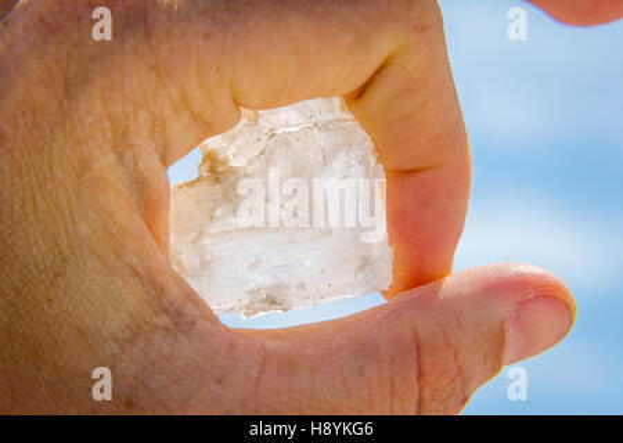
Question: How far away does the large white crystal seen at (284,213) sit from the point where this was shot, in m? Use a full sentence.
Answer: From the viewpoint of this photo, the large white crystal seen at (284,213) is 0.170 meters away.

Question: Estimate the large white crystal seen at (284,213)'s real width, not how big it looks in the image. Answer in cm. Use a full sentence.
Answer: A grasp on the large white crystal seen at (284,213) requires a jaw opening of about 4.3 centimeters.

